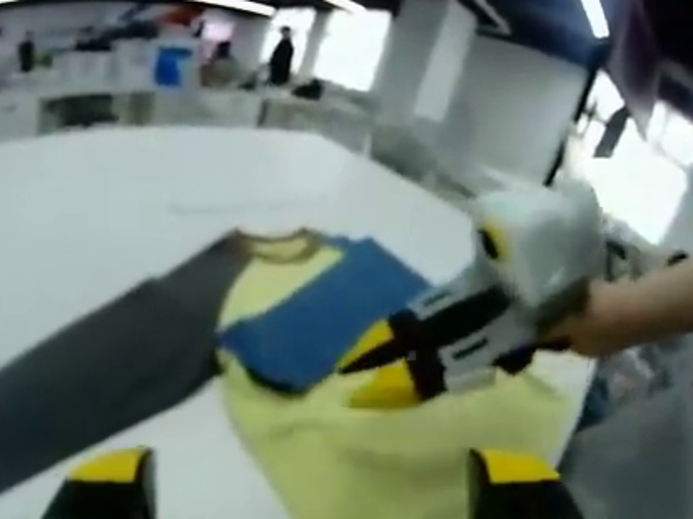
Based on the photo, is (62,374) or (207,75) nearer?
(62,374)

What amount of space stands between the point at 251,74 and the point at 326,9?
381.4cm

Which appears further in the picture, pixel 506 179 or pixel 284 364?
pixel 506 179

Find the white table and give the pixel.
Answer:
[12, 231]

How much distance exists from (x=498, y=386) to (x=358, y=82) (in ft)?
17.791

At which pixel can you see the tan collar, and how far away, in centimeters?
[283,244], 48.4 centimeters

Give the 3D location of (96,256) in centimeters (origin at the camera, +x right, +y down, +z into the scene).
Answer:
(-28.9, -1.2, 34.0)

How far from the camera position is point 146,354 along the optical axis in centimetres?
25.5

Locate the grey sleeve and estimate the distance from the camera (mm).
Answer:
(62, 389), 192 mm

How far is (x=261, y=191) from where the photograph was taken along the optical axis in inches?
25.51

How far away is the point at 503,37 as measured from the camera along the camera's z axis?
3.981 m

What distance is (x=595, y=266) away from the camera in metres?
0.177

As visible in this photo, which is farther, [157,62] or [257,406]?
[157,62]

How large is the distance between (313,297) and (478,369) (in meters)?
0.234

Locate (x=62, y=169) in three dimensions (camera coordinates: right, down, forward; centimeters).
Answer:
(-53.9, -19.8, 51.3)

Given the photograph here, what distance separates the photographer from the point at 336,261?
0.485 m

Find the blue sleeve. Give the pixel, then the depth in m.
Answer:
[304, 322], 0.353 m

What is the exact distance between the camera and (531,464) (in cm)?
9.5

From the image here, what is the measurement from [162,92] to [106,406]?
88.88 inches

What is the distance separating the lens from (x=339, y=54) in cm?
507.7

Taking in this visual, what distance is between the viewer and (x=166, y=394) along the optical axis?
0.758 ft
